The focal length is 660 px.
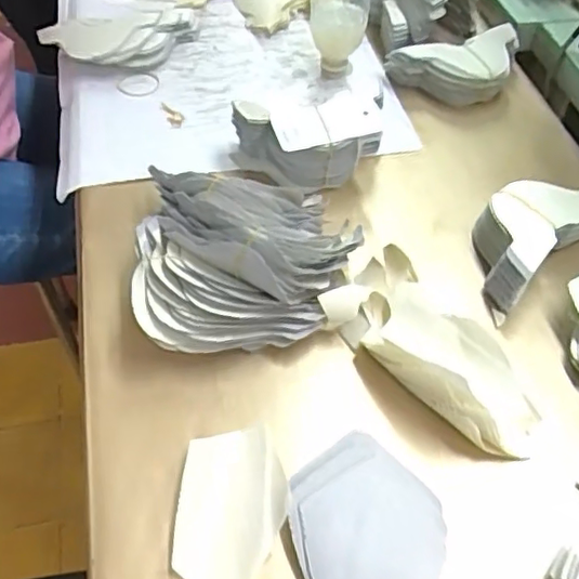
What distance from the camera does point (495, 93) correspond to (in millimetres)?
733

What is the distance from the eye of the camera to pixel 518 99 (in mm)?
740

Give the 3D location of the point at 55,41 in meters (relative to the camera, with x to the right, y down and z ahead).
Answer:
(-0.264, -0.280, 0.744)

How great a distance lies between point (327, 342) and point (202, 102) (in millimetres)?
334

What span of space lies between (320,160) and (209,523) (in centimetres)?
33.7

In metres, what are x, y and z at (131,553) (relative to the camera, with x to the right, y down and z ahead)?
(-0.104, 0.173, 0.434)

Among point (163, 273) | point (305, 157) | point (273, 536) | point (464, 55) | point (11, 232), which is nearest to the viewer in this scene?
point (273, 536)

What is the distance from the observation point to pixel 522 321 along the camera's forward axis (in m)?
0.569

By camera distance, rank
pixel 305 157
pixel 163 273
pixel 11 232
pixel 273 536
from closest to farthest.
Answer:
1. pixel 273 536
2. pixel 163 273
3. pixel 305 157
4. pixel 11 232

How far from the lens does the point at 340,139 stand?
608mm

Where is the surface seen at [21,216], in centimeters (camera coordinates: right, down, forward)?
(-32.7, -8.9, 80.4)

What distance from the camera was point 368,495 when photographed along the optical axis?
1.422ft

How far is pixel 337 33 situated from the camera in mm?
727

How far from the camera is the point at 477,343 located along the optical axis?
19.36 inches

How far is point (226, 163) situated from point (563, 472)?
42.2 centimetres

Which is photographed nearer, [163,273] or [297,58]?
[163,273]

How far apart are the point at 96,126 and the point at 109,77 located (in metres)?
0.089

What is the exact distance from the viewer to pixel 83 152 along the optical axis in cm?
66.3

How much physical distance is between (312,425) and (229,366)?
0.081m

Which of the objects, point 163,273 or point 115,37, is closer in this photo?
point 163,273

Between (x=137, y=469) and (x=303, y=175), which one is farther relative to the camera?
(x=303, y=175)

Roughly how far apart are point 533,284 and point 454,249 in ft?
0.260

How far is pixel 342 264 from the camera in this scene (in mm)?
565
